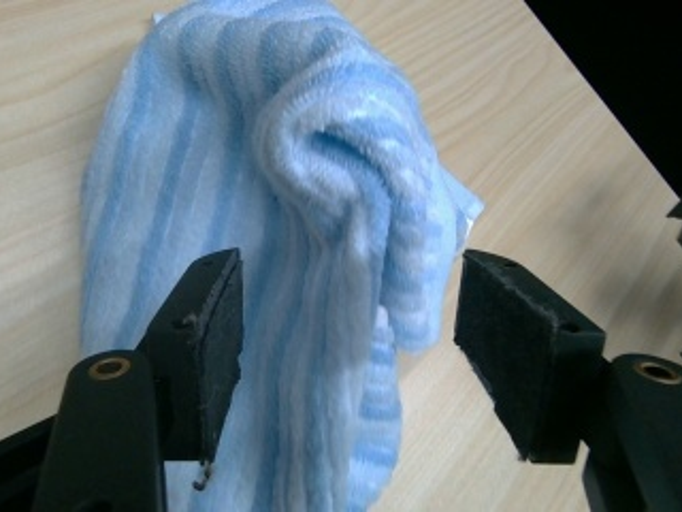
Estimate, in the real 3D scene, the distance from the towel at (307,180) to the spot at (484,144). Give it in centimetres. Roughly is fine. 21 centimetres.
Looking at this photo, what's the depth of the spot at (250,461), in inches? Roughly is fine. 5 inches.
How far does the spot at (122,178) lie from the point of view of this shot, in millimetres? 167 millimetres.
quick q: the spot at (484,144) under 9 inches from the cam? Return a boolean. False
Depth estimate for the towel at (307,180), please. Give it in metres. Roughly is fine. 0.12 metres.
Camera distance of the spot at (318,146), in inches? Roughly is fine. 5 inches.
